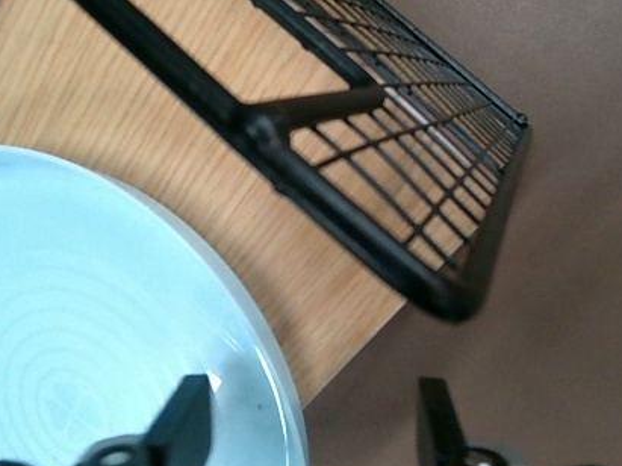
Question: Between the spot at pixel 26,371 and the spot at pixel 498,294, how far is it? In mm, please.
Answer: Around 221 mm, point to point.

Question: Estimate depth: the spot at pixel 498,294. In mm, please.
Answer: Approximately 309 mm.

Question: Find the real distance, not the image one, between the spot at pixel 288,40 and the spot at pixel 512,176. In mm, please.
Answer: Estimated: 69 mm.

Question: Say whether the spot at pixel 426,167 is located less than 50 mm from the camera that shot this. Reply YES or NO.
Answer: NO

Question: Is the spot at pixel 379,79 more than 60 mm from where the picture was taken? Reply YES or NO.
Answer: YES

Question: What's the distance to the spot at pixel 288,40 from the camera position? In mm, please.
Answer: It's about 150 mm away.

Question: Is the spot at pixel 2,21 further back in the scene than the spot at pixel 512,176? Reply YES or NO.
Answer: YES

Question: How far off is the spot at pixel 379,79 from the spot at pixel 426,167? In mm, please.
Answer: The distance is about 41 mm.

